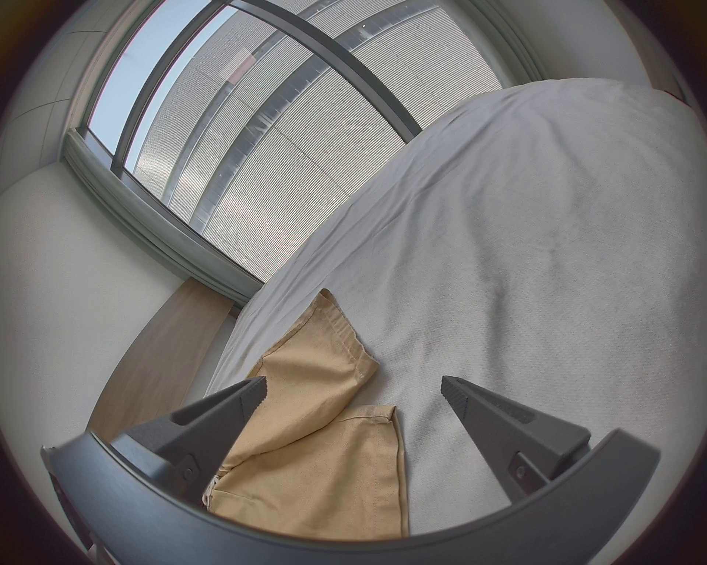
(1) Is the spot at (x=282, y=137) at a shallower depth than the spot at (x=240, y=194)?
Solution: yep
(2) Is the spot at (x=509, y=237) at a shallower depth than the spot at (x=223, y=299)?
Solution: yep
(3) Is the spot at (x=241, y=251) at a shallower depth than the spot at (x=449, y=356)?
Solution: nope
